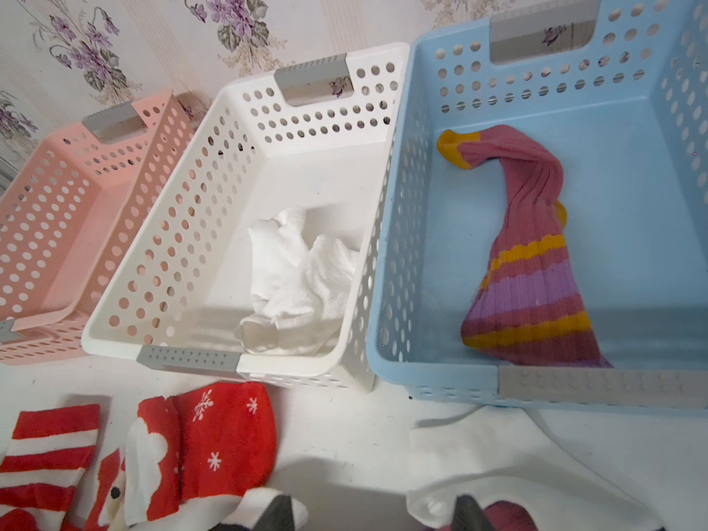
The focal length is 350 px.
To line the gripper up with the white basket located at (270, 156) along the image's horizontal axis, should it move left or right? Return JSON.

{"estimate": "left"}

The gripper should line up with the white basket located at (270, 156). Does that mean moving down or up in the image? Return JSON.

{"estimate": "up"}

